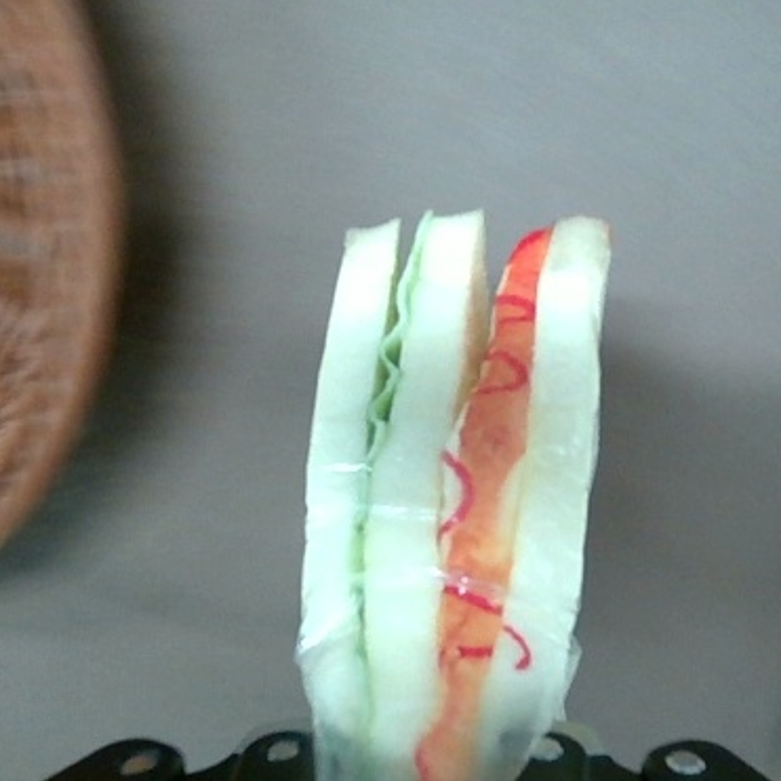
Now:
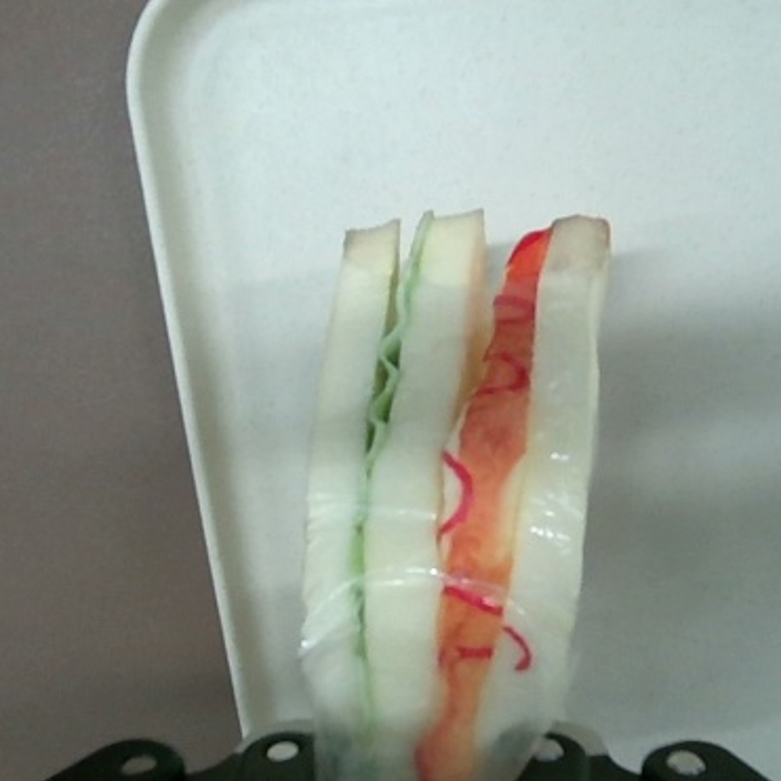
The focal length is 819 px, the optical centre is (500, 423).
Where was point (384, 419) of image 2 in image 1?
moved
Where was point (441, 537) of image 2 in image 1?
moved
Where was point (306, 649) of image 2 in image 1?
moved
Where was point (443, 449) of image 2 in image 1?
moved
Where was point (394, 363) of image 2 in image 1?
moved
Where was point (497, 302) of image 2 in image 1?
moved
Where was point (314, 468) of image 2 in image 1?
moved
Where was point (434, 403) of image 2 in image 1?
moved
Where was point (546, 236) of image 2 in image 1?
moved
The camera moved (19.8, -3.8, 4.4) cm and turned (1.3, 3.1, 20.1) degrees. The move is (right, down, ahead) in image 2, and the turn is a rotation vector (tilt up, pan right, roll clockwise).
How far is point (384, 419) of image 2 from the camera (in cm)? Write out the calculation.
In image 1: it moved, so can't triangulate
Estimated depth ≈ 13.1 cm
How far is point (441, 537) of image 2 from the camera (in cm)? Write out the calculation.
In image 1: it moved, so can't triangulate
Estimated depth ≈ 12.0 cm
